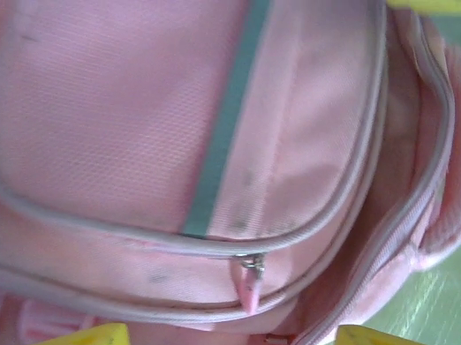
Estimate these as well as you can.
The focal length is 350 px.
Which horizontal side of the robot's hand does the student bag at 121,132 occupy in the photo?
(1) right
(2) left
2
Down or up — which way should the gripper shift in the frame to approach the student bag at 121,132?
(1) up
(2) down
1
